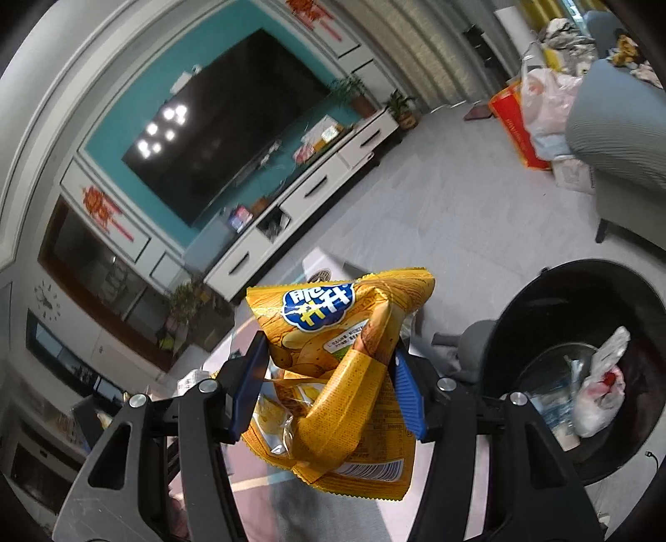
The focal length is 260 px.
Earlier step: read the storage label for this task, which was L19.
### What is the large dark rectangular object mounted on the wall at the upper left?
A television

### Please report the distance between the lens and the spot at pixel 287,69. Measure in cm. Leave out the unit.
168.0

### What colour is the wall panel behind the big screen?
The wall panel is teal.

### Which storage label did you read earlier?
L19

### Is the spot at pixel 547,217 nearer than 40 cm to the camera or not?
no

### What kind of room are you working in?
A living room

